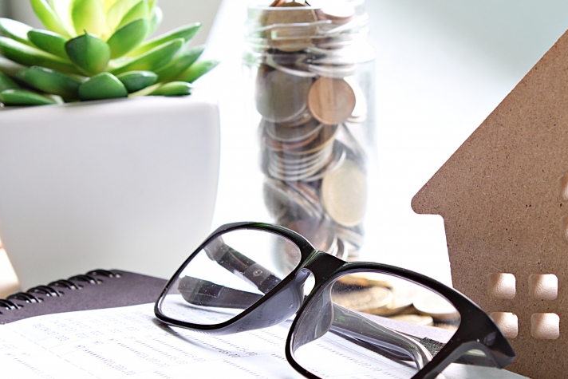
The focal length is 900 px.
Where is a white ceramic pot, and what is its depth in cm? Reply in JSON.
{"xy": [98, 182], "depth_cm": 33.6}
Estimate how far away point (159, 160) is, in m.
0.341
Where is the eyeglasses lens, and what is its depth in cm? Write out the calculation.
Location: (372, 327)
Opposite edges: (293, 337), (459, 316)
Span in pixels = √((459 - 293)² + (337 - 316)²) = 167 px
True span ≈ 4.7 cm
Distance from the camera = focal length · true span / span in pixels = 900 · 4.7 / 167 = 25.3 cm
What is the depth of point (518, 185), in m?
0.235
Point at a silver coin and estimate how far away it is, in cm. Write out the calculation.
Location: (345, 194)
Opposite edges: (345, 160), (345, 226)
Span in pixels = 226 - 160 = 66 px
True span ≈ 2.6 cm
Distance from the camera = focal length · true span / span in pixels = 900 · 2.6 / 66 = 35.5 cm
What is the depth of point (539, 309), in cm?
23.9
